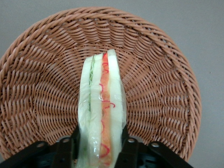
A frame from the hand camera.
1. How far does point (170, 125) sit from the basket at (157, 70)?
about 8.9 centimeters
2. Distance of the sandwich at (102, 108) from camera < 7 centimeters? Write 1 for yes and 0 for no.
0
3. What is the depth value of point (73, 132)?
about 13.3 centimeters
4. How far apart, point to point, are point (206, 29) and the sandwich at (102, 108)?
about 21.9 centimeters
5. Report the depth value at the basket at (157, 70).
about 21.0 centimeters
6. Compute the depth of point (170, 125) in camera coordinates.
about 21.3 centimeters
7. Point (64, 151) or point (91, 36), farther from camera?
point (91, 36)
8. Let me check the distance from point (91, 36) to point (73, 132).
about 13.8 centimeters
